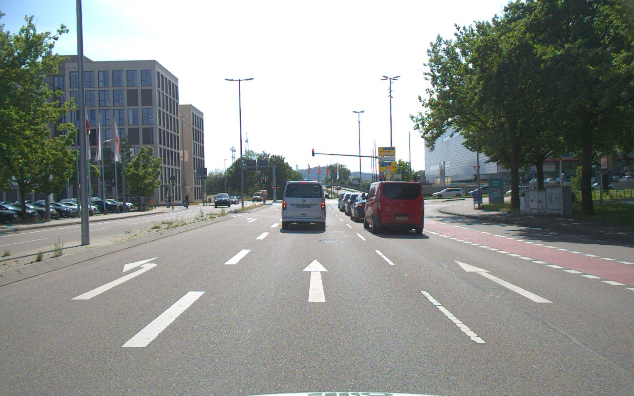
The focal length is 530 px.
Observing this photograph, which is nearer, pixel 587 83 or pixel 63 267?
pixel 63 267

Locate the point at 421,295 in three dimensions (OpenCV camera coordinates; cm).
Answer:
(149, 144, 801)

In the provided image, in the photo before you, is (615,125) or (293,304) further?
(615,125)

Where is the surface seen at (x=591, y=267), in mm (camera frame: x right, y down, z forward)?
(5603, 1449, 11076)

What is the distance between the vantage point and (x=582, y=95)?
2615 centimetres

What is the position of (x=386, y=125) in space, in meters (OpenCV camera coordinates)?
(7.45, -7.62, 61.36)

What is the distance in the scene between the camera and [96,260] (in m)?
11.6

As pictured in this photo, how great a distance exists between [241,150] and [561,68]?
2642cm

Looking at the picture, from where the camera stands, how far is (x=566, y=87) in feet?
74.8

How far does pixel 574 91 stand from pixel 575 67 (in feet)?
3.86

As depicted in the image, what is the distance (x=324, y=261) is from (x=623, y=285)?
578cm

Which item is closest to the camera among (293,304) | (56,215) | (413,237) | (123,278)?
(293,304)

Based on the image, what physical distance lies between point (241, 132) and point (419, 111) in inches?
566

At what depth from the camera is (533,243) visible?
16.3 m

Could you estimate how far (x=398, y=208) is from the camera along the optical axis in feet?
66.8

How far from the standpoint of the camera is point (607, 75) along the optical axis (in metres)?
20.0

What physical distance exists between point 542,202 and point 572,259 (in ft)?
65.8

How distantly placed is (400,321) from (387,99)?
193 ft

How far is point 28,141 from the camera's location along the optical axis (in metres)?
29.4

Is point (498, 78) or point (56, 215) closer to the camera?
point (498, 78)

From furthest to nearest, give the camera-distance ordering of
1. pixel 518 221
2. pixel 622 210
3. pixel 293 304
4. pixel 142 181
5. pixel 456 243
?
pixel 142 181
pixel 622 210
pixel 518 221
pixel 456 243
pixel 293 304

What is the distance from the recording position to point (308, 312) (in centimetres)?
678

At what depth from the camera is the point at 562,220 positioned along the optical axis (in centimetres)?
2588
